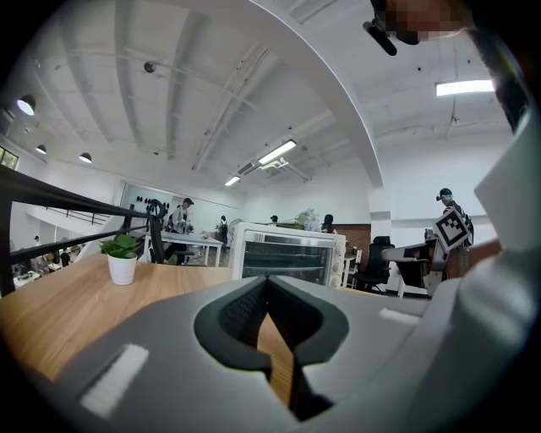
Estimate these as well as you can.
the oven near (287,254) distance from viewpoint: 0.41 metres.
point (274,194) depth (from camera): 5.17 metres.
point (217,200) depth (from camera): 5.46 metres.
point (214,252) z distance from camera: 4.41 metres.
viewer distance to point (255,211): 5.89 metres.
